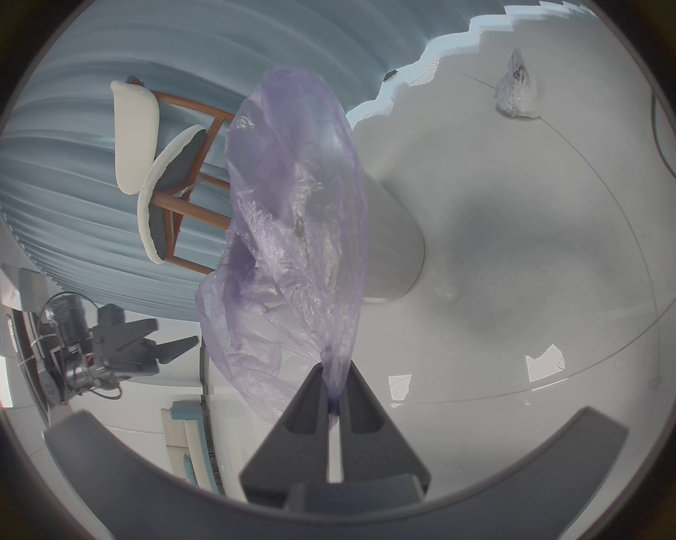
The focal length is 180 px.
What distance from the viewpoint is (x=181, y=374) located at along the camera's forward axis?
2339 mm

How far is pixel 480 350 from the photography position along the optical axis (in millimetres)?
184

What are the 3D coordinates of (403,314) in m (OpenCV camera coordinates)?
(0.107, 0.072, 0.282)

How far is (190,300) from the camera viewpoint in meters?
1.759

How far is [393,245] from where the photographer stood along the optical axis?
0.688 feet

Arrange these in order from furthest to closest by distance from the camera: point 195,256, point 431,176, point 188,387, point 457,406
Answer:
1. point 188,387
2. point 195,256
3. point 431,176
4. point 457,406

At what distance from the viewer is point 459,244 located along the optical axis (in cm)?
23.4

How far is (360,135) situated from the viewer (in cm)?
46.7

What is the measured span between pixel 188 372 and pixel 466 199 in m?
4.135

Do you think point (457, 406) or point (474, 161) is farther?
point (474, 161)

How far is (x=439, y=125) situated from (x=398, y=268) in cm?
31.9

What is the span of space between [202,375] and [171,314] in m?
1.338

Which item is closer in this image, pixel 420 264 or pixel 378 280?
pixel 378 280

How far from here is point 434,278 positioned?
0.256m

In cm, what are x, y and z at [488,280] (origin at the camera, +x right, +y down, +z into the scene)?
(19.7, 1.4, 19.5)

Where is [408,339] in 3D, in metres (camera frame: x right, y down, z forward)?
(0.111, 0.108, 0.266)

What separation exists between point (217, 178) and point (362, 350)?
857 mm

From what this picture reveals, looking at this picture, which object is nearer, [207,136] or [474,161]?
[474,161]

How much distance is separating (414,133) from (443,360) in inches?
17.24

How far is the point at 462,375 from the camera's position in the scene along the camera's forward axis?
0.191 m

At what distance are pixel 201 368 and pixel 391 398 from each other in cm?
392.6

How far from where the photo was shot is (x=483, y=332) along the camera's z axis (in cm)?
18.7

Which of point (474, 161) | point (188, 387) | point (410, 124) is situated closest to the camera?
point (474, 161)
